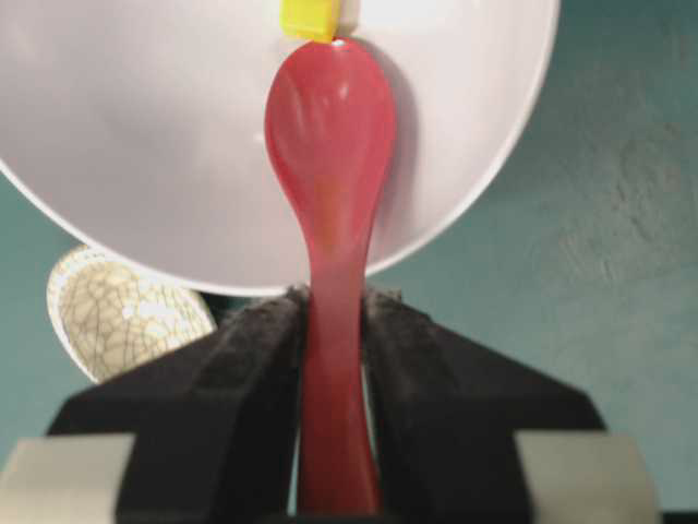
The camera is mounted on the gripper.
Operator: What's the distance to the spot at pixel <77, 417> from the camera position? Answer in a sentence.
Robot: The depth of the spot at pixel <77, 417> is 3.2 in.
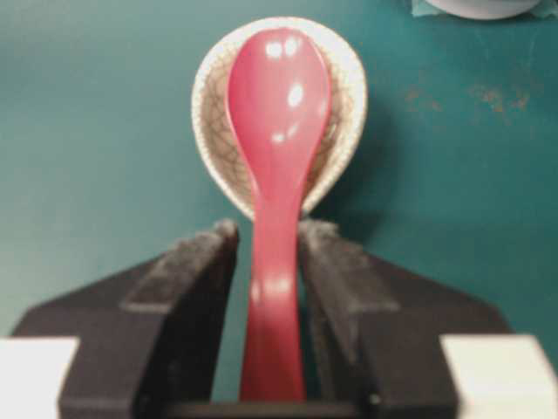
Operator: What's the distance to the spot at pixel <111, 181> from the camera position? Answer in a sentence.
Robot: The depth of the spot at pixel <111, 181> is 8.9 in.
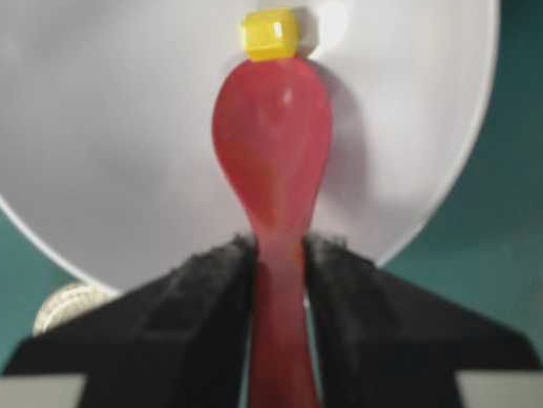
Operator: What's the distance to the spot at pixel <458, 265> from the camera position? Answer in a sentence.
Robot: The depth of the spot at pixel <458, 265> is 9.6 in.
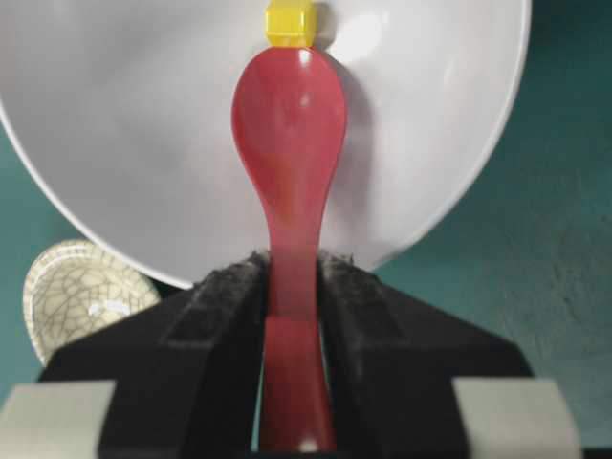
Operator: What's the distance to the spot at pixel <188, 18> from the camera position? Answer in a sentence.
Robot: The depth of the spot at pixel <188, 18> is 8.5 in.
